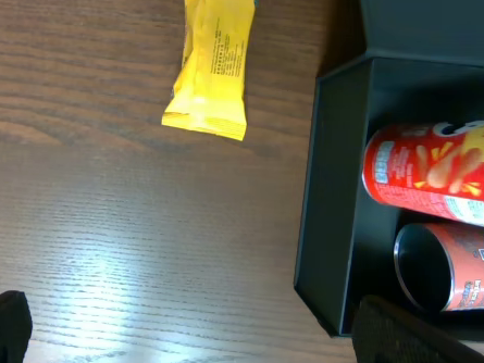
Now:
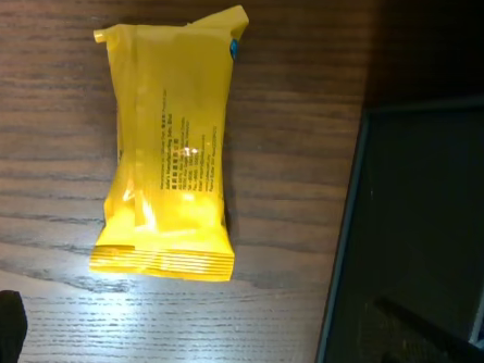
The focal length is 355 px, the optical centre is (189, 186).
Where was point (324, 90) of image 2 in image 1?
[303, 36]
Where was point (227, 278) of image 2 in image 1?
[241, 139]
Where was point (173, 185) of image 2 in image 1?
[217, 71]
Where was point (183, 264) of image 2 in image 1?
[217, 124]
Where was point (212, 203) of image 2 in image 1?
[238, 84]
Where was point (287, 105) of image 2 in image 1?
[282, 43]
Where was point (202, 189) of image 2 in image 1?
[233, 75]
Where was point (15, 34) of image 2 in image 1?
out of view
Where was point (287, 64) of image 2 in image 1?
[283, 19]
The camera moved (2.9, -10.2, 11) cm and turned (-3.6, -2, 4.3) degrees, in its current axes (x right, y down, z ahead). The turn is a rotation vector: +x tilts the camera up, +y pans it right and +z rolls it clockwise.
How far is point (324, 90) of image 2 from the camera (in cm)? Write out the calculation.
Match in image 1: (303, 36)
Lens distortion: small
Without the rotation = (303, 36) rotated by (3.6, 2, -4.3) degrees = (308, -2)
Disparity in y = -2 − 90 = -92 px
Pixels from centre = -2 − 186 = -188 px
Depth = (focal length × move down − pixels from centre × move ahead) ÷ disparity = (355 × (-10.2) − (-188) × 11) ÷ (-92) = (-3621 − (-2068)) ÷ (-92) = -1553 ÷ (-92) = 16.9 cm
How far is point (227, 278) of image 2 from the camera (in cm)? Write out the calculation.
Match in image 1: (241, 139)
Lens distortion: small
Without the rotation = (241, 139) rotated by (3.6, 2, -4.3) degrees = (250, 111)
Disparity in y = 111 − 278 = -167 px
Pixels from centre = 111 − 186 = -75 px
Depth = (focal length × move down − pixels from centre × move ahead) ÷ disparity = (355 × (-10.2) − (-75) × 11) ÷ (-167) = (-3621 − (-825)) ÷ (-167) = -2796 ÷ (-167) = 16.7 cm
